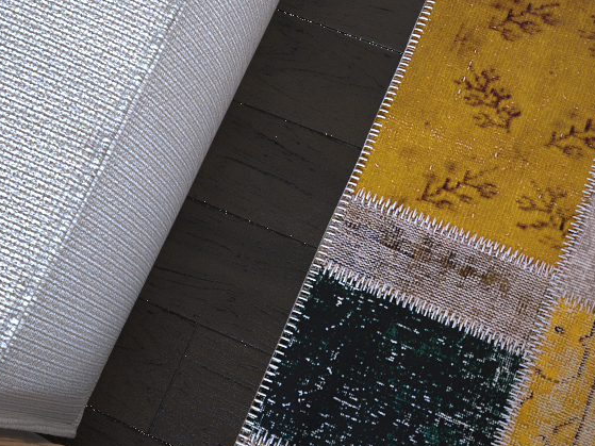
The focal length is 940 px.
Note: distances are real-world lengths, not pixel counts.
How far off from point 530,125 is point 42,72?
648 mm

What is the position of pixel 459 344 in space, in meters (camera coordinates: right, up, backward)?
(0.20, -0.15, -1.18)

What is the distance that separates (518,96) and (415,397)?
424 mm

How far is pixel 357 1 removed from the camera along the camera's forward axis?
52.2 inches

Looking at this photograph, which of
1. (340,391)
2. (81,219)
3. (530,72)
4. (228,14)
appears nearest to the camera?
(81,219)

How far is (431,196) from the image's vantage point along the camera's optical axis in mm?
1235

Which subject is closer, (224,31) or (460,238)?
(224,31)

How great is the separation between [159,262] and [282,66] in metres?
0.32

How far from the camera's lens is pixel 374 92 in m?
1.29

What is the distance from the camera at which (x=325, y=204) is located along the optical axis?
1252 mm

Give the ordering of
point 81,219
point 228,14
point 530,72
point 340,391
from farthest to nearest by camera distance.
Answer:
point 530,72 → point 340,391 → point 228,14 → point 81,219

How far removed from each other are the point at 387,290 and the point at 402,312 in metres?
0.03

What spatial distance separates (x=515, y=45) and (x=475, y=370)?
1.46ft

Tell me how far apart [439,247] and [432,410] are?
0.20 meters

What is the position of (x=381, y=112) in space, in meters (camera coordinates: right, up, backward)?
(0.11, 0.15, -1.27)

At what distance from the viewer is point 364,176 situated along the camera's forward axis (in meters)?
1.25

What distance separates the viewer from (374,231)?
1228 millimetres

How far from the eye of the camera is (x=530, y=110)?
1.26 m

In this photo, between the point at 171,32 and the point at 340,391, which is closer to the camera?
the point at 171,32

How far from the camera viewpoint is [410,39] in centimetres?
130

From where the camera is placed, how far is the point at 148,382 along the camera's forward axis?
1208mm

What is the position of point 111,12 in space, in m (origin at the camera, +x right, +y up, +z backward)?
(-0.19, 0.21, -0.95)

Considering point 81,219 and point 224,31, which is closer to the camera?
point 81,219
